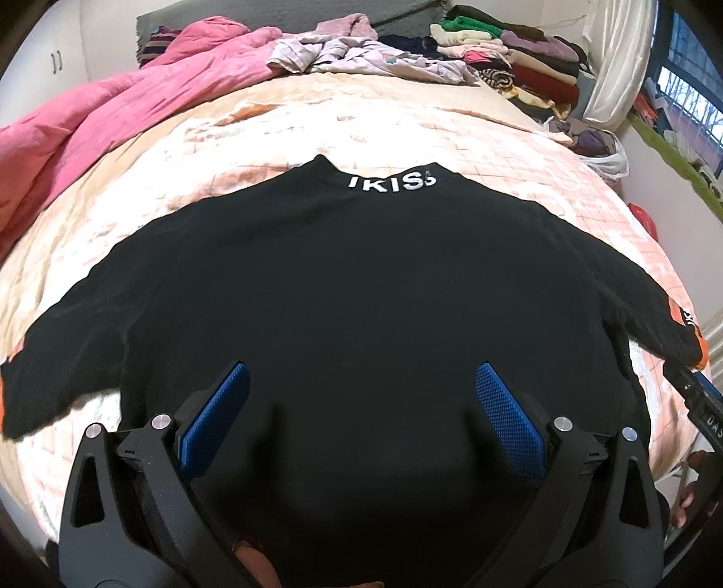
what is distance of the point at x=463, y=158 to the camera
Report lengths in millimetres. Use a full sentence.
Relative to the camera, the point at x=463, y=158 sits at a depth of 343mm.
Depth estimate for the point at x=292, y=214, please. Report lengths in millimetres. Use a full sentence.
Along the camera's viewing axis, the point at x=292, y=214 is 222mm out.
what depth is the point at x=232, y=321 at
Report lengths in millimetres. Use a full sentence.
Seen from the camera, the point at x=232, y=321 lies at a depth of 163mm.
